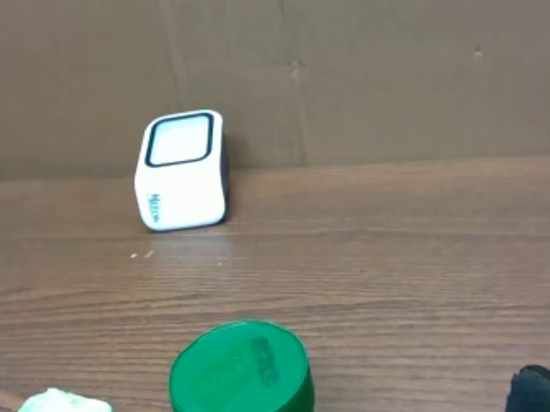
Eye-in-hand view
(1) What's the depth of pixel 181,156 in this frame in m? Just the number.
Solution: 0.551
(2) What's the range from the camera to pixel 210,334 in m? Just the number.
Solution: 0.270
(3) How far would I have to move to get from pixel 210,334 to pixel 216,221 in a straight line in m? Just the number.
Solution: 0.284
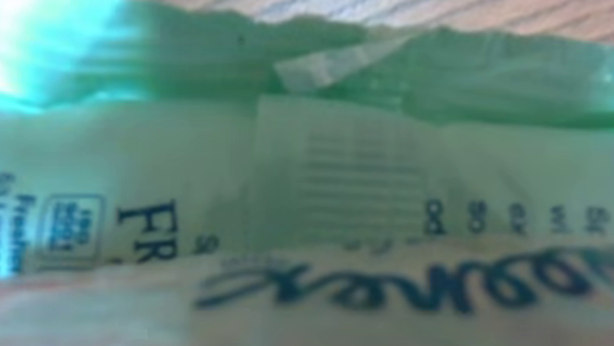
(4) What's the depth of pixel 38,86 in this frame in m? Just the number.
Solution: 0.145
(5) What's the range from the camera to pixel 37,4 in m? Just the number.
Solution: 0.151
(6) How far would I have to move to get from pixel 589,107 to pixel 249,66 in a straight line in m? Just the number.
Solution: 0.116
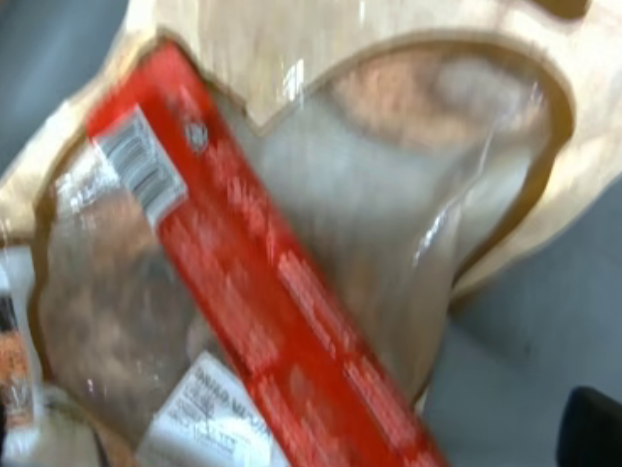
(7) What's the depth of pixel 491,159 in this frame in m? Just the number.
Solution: 0.140
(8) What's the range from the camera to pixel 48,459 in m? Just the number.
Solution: 0.144
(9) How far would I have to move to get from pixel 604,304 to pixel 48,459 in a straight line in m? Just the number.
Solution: 0.156
